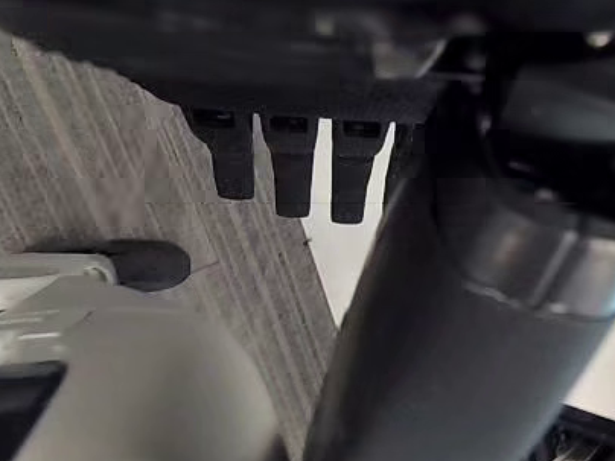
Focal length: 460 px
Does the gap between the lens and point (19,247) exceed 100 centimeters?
no
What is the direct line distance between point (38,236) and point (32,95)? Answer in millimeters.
It comes to 173 millimeters.
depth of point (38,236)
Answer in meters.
Around 0.615 meters.
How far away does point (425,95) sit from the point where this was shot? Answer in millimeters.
Roughly 64 millimeters from the viewpoint.
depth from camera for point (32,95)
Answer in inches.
The camera is 23.7 inches from point (32,95).
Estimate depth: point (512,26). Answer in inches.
Somewhere near 1.8 inches.
